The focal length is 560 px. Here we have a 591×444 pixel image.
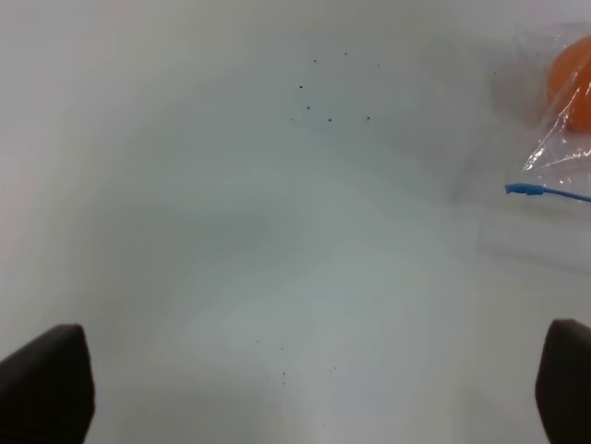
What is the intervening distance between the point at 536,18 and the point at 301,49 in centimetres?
23.8

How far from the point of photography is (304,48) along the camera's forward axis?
0.537m

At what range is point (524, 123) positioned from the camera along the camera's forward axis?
1.627ft

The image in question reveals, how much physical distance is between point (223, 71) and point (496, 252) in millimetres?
289

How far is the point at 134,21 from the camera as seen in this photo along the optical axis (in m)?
0.557

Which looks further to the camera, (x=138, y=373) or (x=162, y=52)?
(x=162, y=52)

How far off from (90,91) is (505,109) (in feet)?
1.227

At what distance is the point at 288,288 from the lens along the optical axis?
1.352 ft

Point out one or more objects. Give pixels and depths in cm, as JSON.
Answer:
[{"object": "blue zipper strip", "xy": [541, 190], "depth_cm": 45.4}]

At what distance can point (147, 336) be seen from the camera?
1.295ft

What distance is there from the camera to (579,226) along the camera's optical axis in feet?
1.420

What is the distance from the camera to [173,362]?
382 millimetres

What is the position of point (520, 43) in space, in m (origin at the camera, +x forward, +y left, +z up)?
(0.544, -0.216, 0.168)

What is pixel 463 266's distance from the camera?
1.366 feet

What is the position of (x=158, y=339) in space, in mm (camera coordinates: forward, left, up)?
(392, 95, -84)

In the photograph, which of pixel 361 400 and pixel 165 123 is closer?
pixel 361 400

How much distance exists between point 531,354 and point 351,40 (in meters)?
0.327
